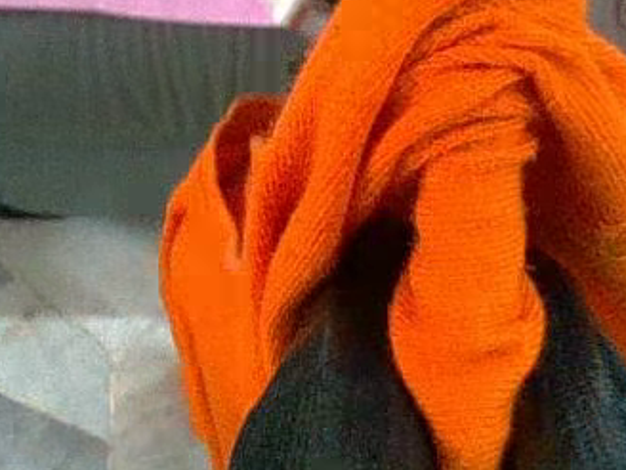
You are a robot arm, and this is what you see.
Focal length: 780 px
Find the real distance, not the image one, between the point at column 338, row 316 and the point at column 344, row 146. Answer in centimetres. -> around 1.6 cm
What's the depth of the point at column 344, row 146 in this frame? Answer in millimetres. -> around 72 mm
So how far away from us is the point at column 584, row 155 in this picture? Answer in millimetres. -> around 73 mm
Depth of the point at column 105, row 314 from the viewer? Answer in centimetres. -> around 101.1 cm
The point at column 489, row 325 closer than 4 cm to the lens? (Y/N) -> N
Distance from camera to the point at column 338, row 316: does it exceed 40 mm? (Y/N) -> Y
